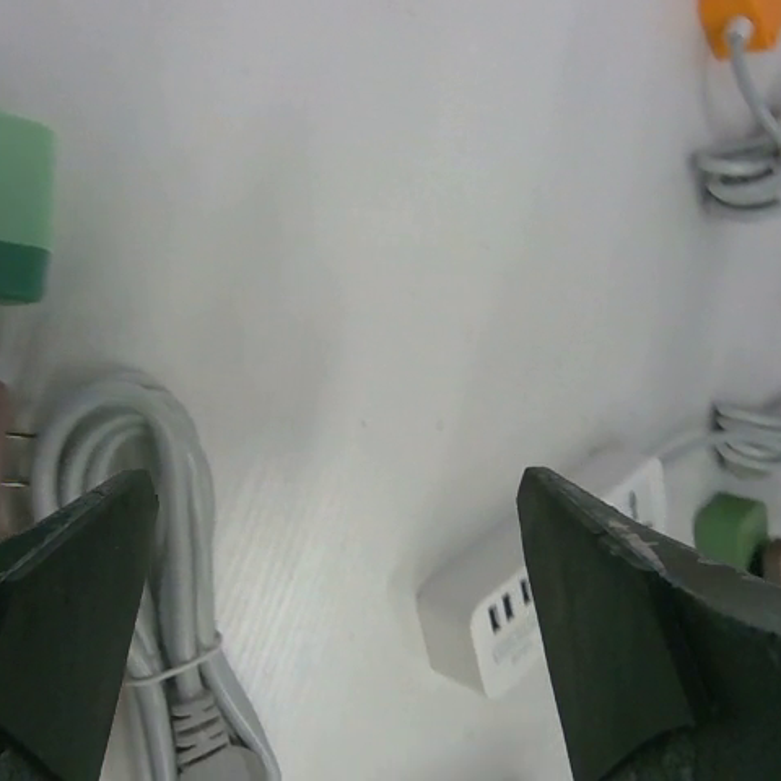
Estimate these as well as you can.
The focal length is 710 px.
Would it be wrong to say the gripper is to the left of the white power strip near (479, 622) in the wrist camera image? -> No.
If you push the white power strip sideways from its right side, as seen from the camera, does it move away from the gripper or toward the gripper? -> Toward the gripper.
